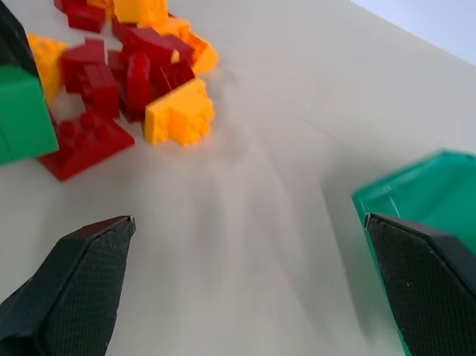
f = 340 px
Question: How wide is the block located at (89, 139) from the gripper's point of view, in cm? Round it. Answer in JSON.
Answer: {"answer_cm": 3}

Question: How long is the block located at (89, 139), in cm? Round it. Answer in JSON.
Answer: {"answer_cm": 6}

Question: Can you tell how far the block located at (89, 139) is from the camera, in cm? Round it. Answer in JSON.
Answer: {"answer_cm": 23}

